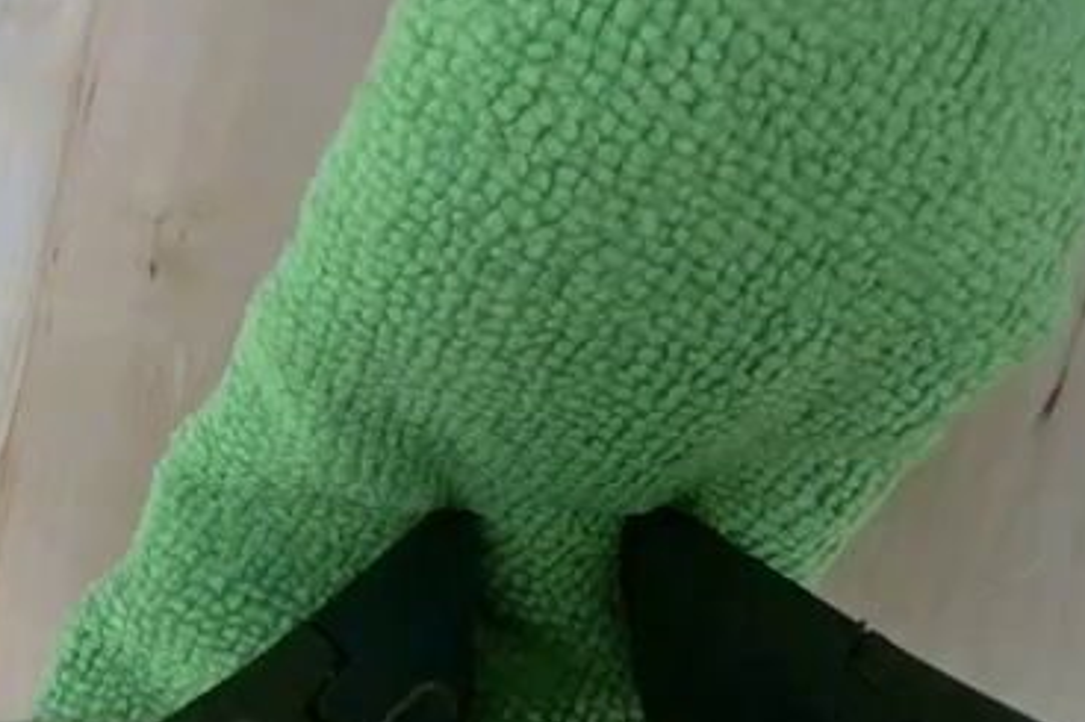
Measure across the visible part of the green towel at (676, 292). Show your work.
Actual span ≈ 6.7 cm
Endpoints: (345, 120), (942, 430)
Apparent span = √((942 - 345)² + (430 - 120)²) = 673 px
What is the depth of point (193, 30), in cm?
10.7
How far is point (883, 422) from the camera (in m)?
0.094
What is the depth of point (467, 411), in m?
0.096
